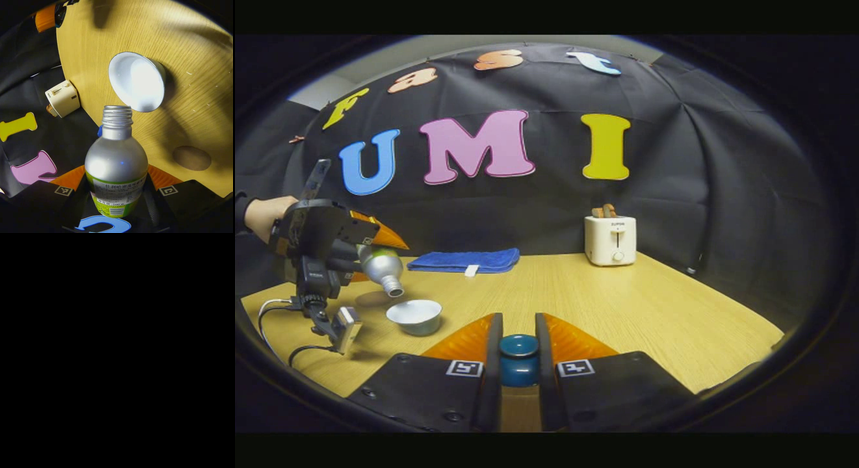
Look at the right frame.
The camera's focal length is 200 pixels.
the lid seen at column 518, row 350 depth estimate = 88 mm.
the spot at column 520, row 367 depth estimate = 80 mm.
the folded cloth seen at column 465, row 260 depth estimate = 566 mm.
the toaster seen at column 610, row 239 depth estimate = 484 mm.
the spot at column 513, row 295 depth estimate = 361 mm.
